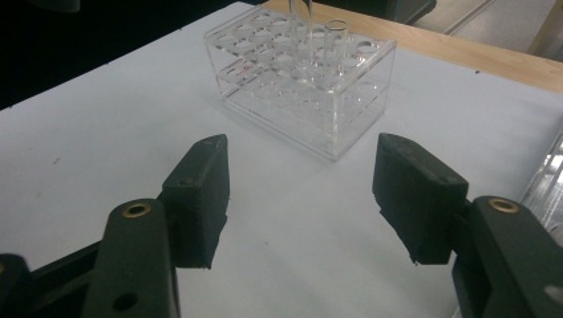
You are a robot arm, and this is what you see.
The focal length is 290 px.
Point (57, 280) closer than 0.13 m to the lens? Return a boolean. true
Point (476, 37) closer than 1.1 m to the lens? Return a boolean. false
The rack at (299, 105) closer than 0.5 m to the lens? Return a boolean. true
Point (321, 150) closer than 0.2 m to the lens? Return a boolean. false
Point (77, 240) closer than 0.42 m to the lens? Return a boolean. true
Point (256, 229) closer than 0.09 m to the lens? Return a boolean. false
